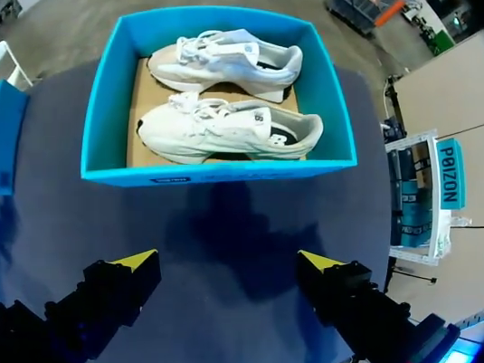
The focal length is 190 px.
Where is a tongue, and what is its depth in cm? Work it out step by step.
Location: (255, 119)
Edge pixels: (232, 112), (271, 126)
Size in pixels = √((271 - 232)² + (126 - 112)²) = 41 px
Actual size ≈ 5.6 cm
Depth = focal length · actual size / size in pixels = 190 · 5.6 / 41 = 26.0 cm
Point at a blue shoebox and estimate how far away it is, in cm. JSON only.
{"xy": [140, 33], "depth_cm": 25.5}
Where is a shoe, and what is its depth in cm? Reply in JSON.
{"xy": [209, 59], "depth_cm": 25.5}
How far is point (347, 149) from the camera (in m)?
0.246
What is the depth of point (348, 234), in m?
0.376
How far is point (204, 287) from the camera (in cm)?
32.4
